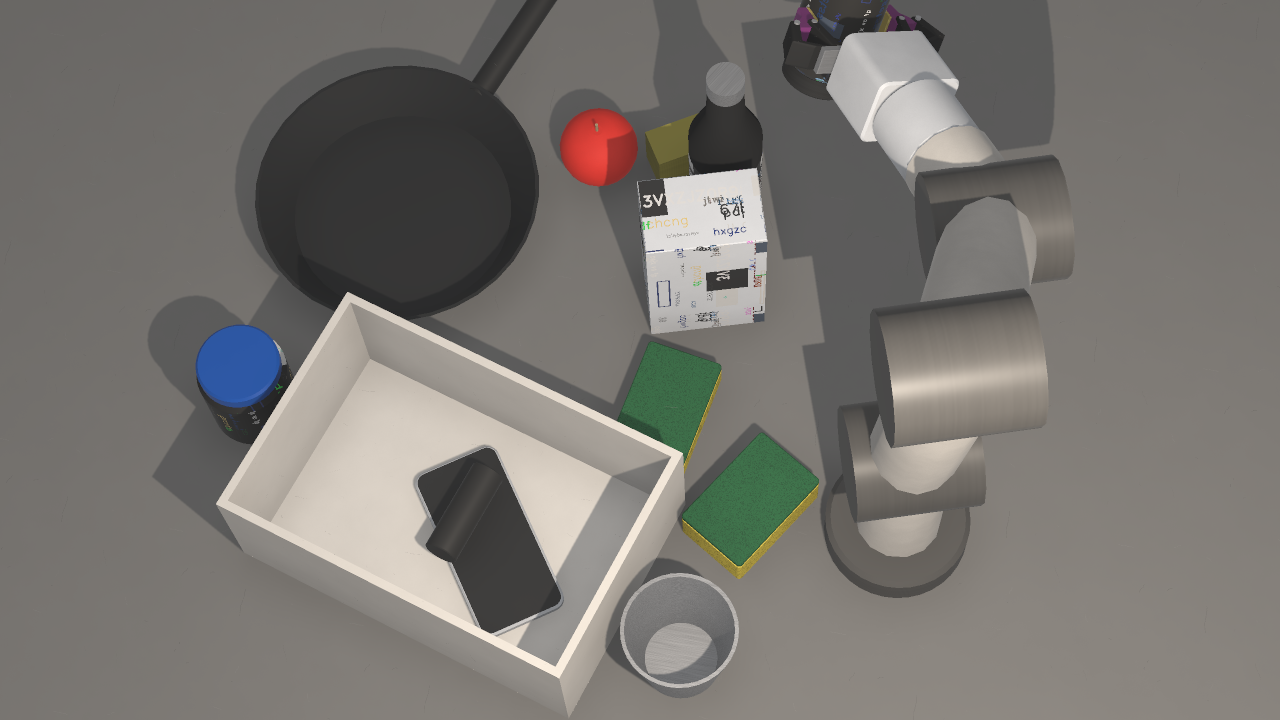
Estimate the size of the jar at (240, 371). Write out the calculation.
Real span: about 7.9 cm
Endpoints: (213, 416), (265, 333)
Span in the image = sqrt((265 - 213)^2 + (416 - 333)^2) = 98 px
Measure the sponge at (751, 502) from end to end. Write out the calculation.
Real span: about 10.3 cm
Endpoints: (706, 551), (793, 458)
Span in the image = sqrt((793 - 706)^2 + (551 - 458)^2) = 127 px
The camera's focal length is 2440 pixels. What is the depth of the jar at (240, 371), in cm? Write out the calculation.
Depth = focal length * real span / span in the image = 2440 * 7.9 / 98 = 196.7 cm
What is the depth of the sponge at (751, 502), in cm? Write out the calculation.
Depth = focal length * real span / span in the image = 2440 * 10.3 / 127 = 197.9 cm
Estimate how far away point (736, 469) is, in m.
1.954
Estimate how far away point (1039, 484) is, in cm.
198.2
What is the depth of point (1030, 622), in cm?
193.8
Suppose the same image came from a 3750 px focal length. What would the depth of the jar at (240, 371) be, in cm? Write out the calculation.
Depth = focal length * real span / span in the image = 3750 * 7.9 / 98 = 302.3 cm
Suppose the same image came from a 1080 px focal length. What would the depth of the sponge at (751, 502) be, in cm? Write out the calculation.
Depth = focal length * real span / span in the image = 1080 * 10.3 / 127 = 87.6 cm
